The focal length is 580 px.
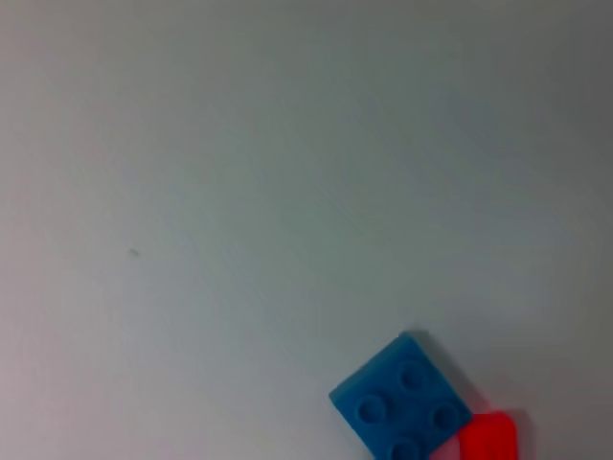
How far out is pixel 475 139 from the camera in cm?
18.2

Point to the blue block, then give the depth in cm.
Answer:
(402, 397), 17.0 cm

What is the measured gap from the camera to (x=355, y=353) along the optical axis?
0.178m

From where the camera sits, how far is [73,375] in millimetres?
168

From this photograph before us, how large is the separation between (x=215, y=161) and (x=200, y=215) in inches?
0.65

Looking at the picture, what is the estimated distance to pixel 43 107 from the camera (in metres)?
0.167

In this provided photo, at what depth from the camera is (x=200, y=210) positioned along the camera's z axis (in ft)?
0.565

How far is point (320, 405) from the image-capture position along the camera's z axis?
17.7 centimetres

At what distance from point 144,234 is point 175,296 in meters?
0.020

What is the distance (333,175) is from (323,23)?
0.046 m

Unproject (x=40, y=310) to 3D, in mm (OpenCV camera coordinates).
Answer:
(-78, 22, 167)

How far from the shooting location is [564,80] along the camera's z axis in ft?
0.606

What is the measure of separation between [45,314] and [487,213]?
0.443ft

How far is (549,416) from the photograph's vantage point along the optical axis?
0.185 m

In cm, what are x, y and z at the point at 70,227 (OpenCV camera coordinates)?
(-7.0, -0.2, 16.8)
